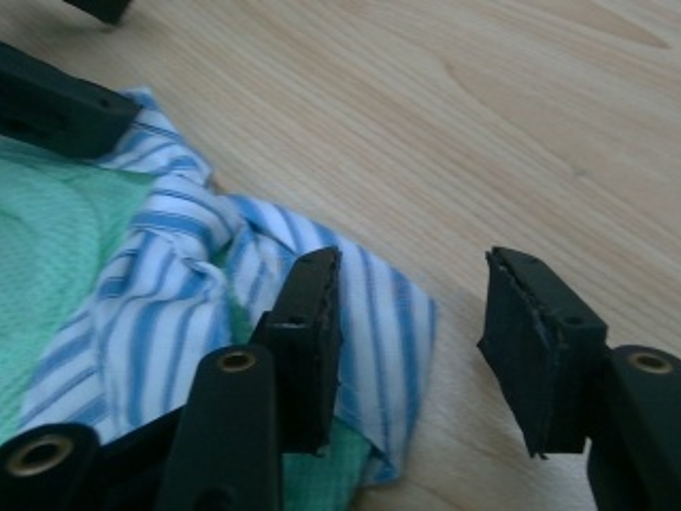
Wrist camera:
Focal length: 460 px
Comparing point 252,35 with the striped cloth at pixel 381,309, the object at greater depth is point 252,35.
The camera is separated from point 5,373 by 12.1 centimeters.
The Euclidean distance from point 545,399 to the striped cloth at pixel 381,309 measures 3.6 centimeters.
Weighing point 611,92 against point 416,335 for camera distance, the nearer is point 416,335.
